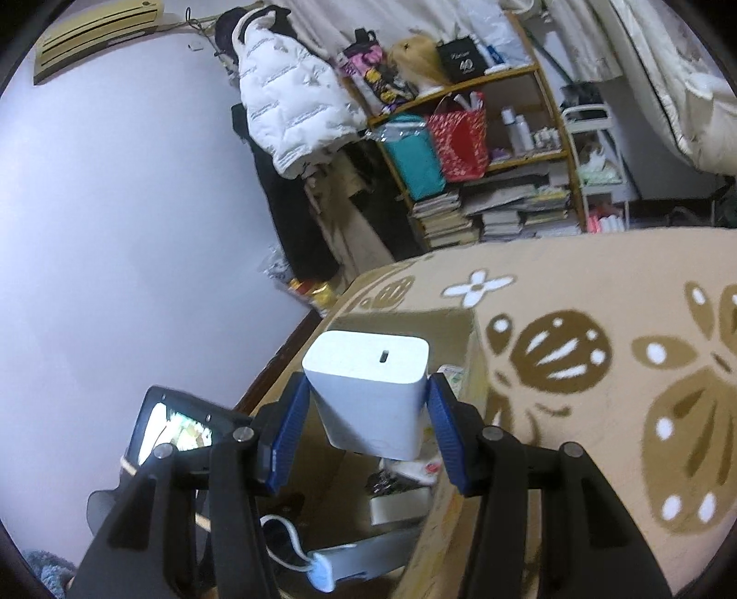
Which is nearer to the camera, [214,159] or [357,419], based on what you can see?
[357,419]

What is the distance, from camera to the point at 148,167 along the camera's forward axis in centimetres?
77.9

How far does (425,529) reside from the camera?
112mm

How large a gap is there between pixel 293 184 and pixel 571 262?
3.148ft

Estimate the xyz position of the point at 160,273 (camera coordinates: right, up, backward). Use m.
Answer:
(-0.795, 0.123, -0.866)

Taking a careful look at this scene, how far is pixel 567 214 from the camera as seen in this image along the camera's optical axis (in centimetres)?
87.1

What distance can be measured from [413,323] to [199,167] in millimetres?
1207

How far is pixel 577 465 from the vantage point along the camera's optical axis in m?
0.055

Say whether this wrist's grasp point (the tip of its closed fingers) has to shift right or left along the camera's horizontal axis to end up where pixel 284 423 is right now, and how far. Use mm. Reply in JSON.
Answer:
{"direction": "left", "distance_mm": 28}

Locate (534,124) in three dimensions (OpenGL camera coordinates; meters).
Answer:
(0.664, 0.731, -0.826)

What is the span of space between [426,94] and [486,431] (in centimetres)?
110.8

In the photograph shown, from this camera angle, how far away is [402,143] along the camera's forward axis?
0.875 m

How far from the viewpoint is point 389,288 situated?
0.551 meters

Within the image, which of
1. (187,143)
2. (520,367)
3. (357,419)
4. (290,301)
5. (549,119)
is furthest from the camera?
(290,301)

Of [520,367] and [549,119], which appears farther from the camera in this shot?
[549,119]

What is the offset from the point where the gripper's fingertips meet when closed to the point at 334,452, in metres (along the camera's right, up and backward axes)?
(-0.037, -0.117, -0.138)

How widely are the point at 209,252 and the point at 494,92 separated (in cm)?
133.7

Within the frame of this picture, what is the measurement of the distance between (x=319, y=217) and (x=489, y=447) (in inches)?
43.12

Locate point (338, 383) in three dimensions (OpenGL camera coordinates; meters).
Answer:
(-0.012, -0.030, -0.109)

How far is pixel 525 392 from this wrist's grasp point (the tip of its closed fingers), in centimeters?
19.8

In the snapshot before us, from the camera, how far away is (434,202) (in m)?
1.028

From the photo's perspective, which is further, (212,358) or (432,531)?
(212,358)

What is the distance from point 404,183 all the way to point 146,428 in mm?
1101

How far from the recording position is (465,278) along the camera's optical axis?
43.9cm

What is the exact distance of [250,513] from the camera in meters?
0.047

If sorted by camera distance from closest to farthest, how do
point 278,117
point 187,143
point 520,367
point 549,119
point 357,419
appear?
1. point 357,419
2. point 520,367
3. point 278,117
4. point 549,119
5. point 187,143

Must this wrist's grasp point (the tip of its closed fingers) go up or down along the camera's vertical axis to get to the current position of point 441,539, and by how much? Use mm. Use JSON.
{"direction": "down", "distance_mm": 121}
